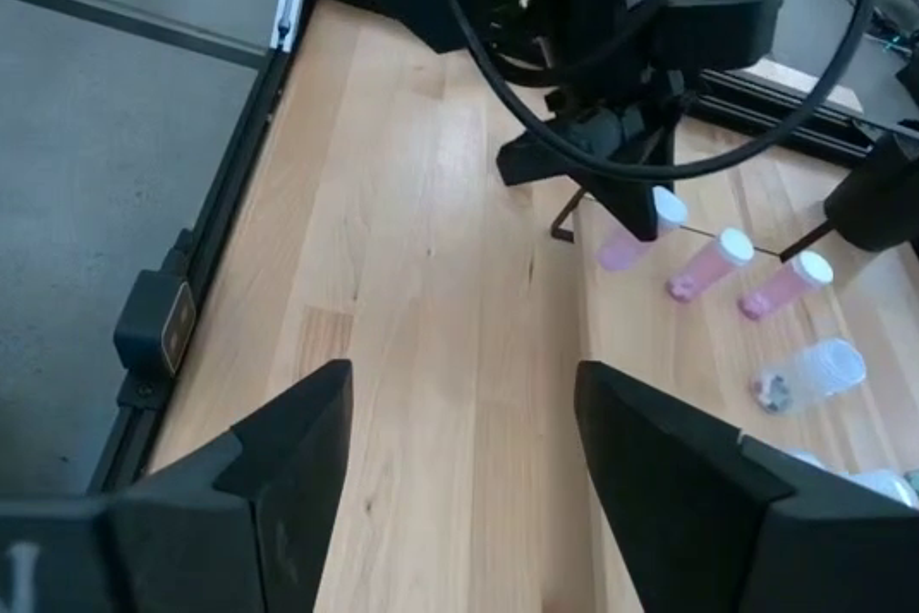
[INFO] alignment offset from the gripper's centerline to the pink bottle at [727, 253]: 0.211 metres to the right, 0.045 metres down.
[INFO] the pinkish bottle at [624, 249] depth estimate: 0.415 metres.
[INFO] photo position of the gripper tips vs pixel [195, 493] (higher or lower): Higher.
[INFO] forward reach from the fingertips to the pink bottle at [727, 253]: 0.276 metres.
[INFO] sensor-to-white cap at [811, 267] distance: 0.398 metres.
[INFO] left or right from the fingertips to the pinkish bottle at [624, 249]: Right.
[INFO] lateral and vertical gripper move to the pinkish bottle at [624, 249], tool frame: 0.152 metres to the right, 0.051 metres down.
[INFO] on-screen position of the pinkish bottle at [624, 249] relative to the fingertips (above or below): Above.
